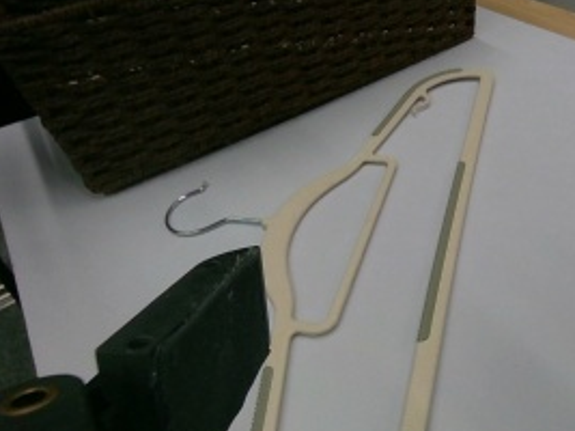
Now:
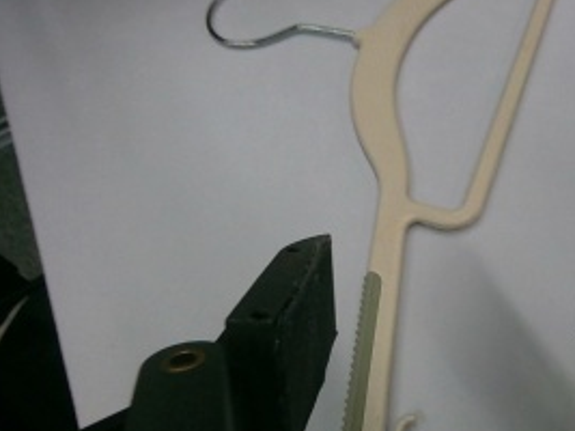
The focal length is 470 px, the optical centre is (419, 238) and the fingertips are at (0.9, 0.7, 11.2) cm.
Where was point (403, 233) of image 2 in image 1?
[289, 341]
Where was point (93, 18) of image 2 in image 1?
[84, 223]
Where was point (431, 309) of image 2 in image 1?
[305, 385]
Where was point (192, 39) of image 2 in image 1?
[154, 232]
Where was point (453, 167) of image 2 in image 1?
[322, 296]
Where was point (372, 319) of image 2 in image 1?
[266, 395]
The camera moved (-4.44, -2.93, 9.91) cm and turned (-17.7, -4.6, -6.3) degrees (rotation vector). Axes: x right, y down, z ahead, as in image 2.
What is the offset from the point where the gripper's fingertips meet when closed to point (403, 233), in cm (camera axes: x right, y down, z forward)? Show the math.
In image 1: (289, 341)
Lens distortion: small
With the camera's turn undone = (289, 341) rotated by (17.7, 4.6, 6.3) degrees = (328, 181)
Parallax in x = 328 − 403 = -75 px
Pixels from centre = 328 − 419 = -91 px
Depth = (focal length × move right − pixels from centre × move ahead) / parallax = (470 × (-4.44) − (-91) × 9.91) / (-75) = (-2086.8 − (-901.81)) / (-75) = -1184.99 / (-75) = 15.8 cm
Right of the camera = (x − centre x) × depth / focal length = (403 − 419) × 15.8 / 470 = -0.5 cm
Down from the camera = (y − centre y) × depth / focal length = (233 − 238) × 15.8 / 470 = -0.2 cm
From the fingertips = (right, down, depth) − fingertips = (-0.5, -0.2, 15.8) − (0.9, 0.7, 11.2) = (-1.4, -0.9, 4.6) cm
Would the fingertips close on that exact spot? no
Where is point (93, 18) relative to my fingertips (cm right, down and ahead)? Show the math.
In image 1: (84, 223)
Lens distortion: small
With the camera's turn undone = (84, 223) rotated by (17.7, 4.6, 6.3) degrees = (129, 40)
Parallax in x = 129 − 93 = 36 px
Pixels from centre = 129 − 419 = -290 px
Depth = (focal length × move right − pixels from centre × move ahead) / parallax = (470 × (-4.44) − (-290) × 9.91) / 36 = (-2086.8 − (-2873.9)) / 36 = 787.1 / 36 = 21.9 cm
Right of the camera ≈ -15.3 cm
Down from the camera ≈ -10.4 cm
From the fingertips = (right, down, depth) − fingertips = (-15.3, -10.4, 21.9) − (0.9, 0.7, 11.2) = (-16.2, -11.1, 10.7) cm
Would the fingertips close on that exact spot? no
